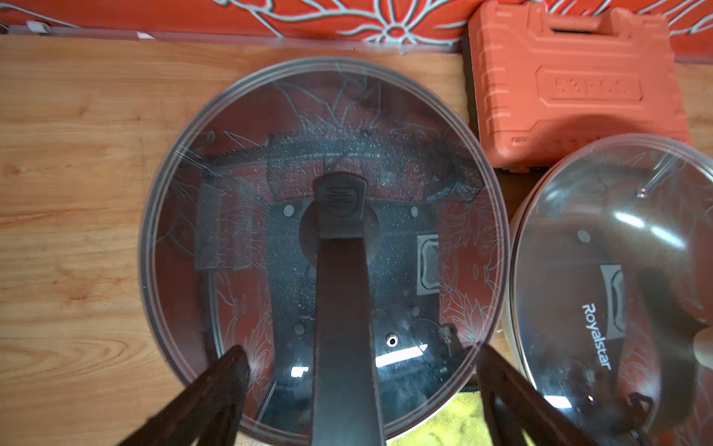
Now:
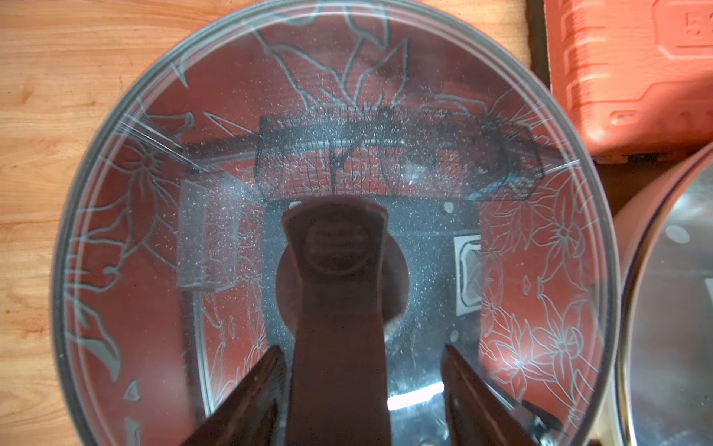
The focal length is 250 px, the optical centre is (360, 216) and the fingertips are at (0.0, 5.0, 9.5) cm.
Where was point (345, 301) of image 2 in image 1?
[345, 230]
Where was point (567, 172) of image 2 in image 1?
[484, 178]
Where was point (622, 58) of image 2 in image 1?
[517, 104]
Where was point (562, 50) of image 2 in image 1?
[482, 98]
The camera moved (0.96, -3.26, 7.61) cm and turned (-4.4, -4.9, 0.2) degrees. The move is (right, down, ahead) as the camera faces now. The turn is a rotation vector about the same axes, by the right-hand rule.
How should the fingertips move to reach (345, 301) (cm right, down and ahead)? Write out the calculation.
In image 1: (345, 230)
Lens distortion: small
Corrected for the turn = (345, 230) rotated by (4.4, 4.9, -0.2) degrees = (366, 211)
Parallax in y = 211 − 301 = -90 px
Pixels from centre = 211 − 216 = -5 px
Depth = (focal length × move down − pixels from centre × move ahead) ÷ parallax = (250 × (-3.26) − (-5) × 7.61) ÷ (-90) = (-815 − (-38.05)) ÷ (-90) = -776.95 ÷ (-90) = 8.6 cm
Right of the camera = (x − centre x) × depth ÷ focal length = (345 − 360) × 8.6 ÷ 250 = -0.5 cm
Down from the camera = (y − centre y) × depth ÷ focal length = (301 − 216) × 8.6 ÷ 250 = 2.9 cm
Offset = (right, down, depth) − fingertips = (-0.5, 2.9, 8.6) − (0.0, 5.0, 9.5) = (-0.5, -2.1, -0.9) cm
Would closing now pinch that exact spot? no
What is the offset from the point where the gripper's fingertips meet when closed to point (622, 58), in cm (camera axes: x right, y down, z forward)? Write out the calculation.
In image 1: (517, 104)
Lens distortion: small
Corrected for the turn = (517, 104) rotated by (4.4, 4.9, -0.2) degrees = (555, 71)
Parallax in x = 555 − 622 = -67 px
Pixels from centre = 555 − 360 = 195 px
Depth = (focal length × move right − pixels from centre × move ahead) ÷ parallax = (250 × 0.96 − 195 × 7.61) ÷ (-67) = (240 − 1483.95) ÷ (-67) = -1243.95 ÷ (-67) = 18.6 cm
Right of the camera ≈ 19.6 cm
Down from the camera ≈ -11.0 cm
Offset = (right, down, depth) − fingertips = (19.6, -11.0, 18.6) − (0.0, 5.0, 9.5) = (19.6, -16.0, 9.1) cm
Would closing now pinch that exact spot? no
